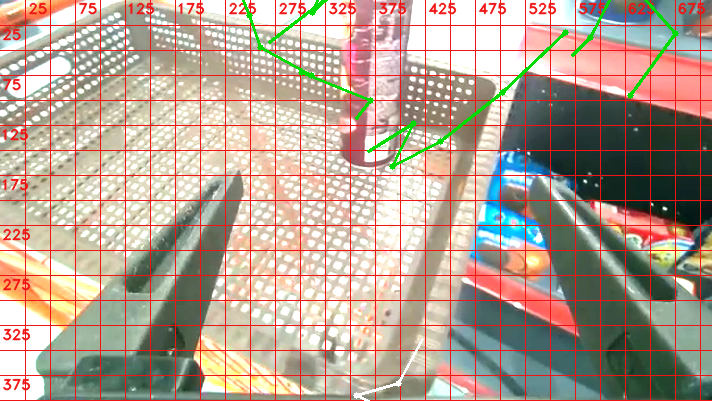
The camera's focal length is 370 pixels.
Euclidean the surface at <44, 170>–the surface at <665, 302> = 52.3 cm
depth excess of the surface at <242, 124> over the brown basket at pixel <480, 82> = 6.3 cm
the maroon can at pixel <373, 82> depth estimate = 32.1 cm
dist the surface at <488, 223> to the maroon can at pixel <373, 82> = 39.3 cm
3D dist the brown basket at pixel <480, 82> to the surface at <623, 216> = 41.0 cm
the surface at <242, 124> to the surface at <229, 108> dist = 3.8 cm
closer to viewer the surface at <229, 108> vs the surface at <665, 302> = the surface at <665, 302>
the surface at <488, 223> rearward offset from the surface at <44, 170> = 22.2 cm
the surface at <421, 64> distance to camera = 41.1 cm
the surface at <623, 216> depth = 61.2 cm
